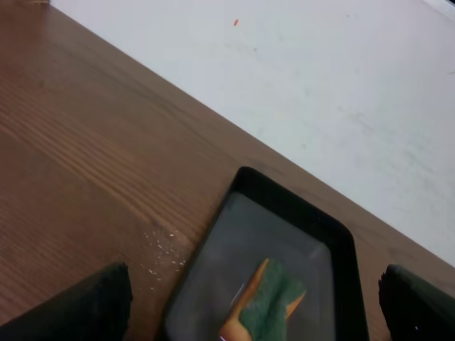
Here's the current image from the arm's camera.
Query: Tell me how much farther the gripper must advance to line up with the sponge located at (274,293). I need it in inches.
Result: Approx. 5.5 in
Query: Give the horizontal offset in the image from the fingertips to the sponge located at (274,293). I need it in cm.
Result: 1.7 cm right
